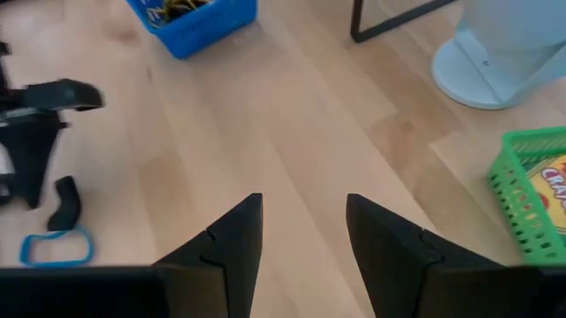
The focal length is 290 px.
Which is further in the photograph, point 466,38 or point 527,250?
point 466,38

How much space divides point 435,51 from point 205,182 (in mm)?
311

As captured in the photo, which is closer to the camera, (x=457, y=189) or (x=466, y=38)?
(x=457, y=189)

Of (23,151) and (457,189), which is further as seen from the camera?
(457,189)

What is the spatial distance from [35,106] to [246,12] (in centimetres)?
26.4

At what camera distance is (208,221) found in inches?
10.77

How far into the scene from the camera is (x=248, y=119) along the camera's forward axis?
0.32m

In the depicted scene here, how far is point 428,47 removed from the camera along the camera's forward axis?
0.35m

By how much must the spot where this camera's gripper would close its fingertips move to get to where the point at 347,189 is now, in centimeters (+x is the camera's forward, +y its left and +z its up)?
(16.7, -5.2, -1.2)

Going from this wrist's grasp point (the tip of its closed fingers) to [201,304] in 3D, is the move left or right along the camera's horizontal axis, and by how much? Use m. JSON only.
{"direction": "left", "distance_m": 0.023}

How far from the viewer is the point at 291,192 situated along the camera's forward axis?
280 mm

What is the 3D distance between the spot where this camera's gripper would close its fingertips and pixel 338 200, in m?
0.17

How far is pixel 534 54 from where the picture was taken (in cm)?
23.7

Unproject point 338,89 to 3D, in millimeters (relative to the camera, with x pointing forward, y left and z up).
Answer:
(333, -65, 79)

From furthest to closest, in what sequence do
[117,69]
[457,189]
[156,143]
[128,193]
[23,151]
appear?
[117,69] > [156,143] > [128,193] > [457,189] > [23,151]

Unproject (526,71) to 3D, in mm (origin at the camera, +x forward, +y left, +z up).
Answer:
(257, -221, 78)

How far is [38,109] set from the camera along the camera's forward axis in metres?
0.22

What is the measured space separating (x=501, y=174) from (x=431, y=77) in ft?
0.46

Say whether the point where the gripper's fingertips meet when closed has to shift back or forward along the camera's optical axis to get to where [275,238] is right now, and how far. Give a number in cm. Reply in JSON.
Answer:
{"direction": "forward", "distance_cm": 15.2}

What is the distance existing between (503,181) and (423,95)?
12.2 cm

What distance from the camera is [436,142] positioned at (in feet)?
0.95

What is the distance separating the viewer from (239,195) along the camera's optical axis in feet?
0.93

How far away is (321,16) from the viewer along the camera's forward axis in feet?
1.29

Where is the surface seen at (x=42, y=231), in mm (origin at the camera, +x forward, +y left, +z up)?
(283, 239, -74)

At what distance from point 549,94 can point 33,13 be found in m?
0.72

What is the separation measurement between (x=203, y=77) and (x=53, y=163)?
7.71 inches

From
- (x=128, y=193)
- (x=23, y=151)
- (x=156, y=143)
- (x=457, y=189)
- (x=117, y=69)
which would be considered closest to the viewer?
(x=23, y=151)
